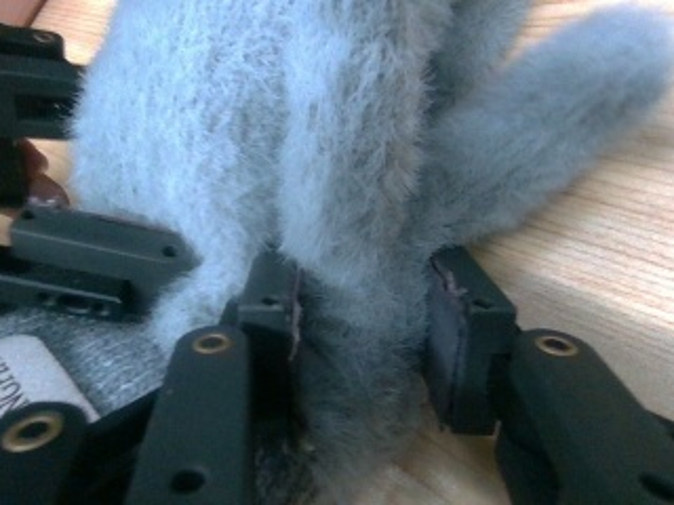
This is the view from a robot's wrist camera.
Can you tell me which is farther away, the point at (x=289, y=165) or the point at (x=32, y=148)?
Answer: The point at (x=32, y=148) sits farther back.
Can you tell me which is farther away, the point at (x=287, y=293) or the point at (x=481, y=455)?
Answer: The point at (x=481, y=455) sits farther back.
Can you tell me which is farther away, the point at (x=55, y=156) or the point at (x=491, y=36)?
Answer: The point at (x=55, y=156) sits farther back.
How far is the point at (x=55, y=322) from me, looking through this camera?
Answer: 10.6 centimetres.
